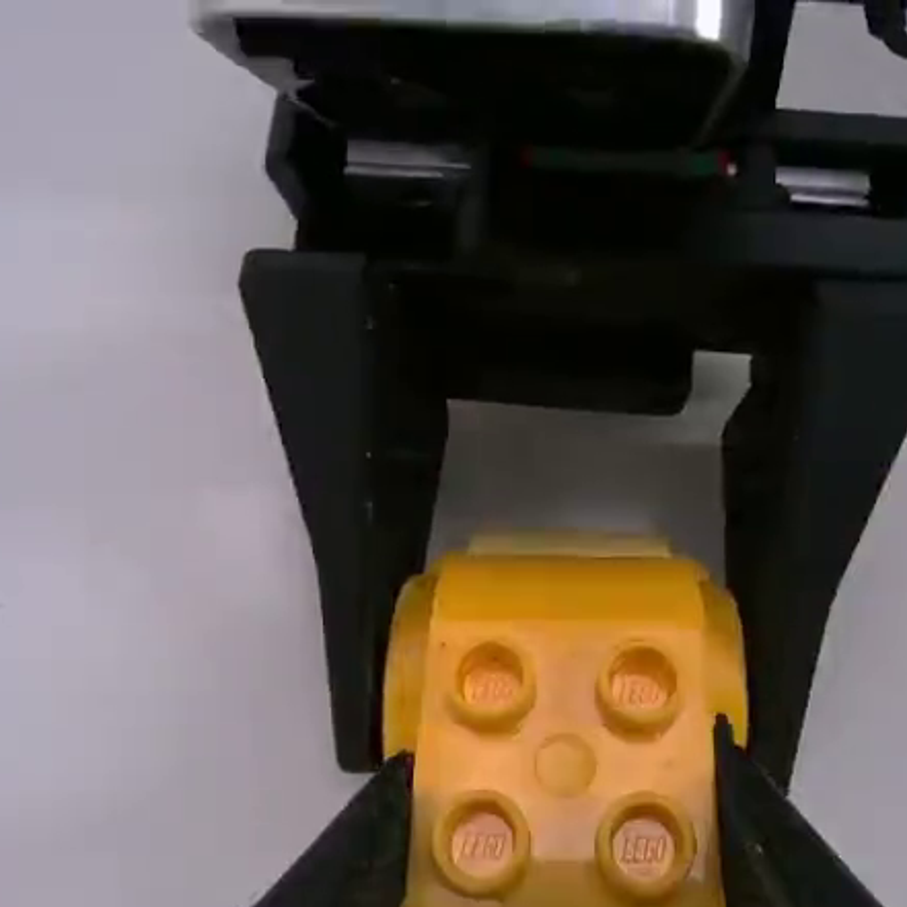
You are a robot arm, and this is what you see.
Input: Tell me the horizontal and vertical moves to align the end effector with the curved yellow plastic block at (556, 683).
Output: The offset is 0.1 cm left and 1.6 cm up.
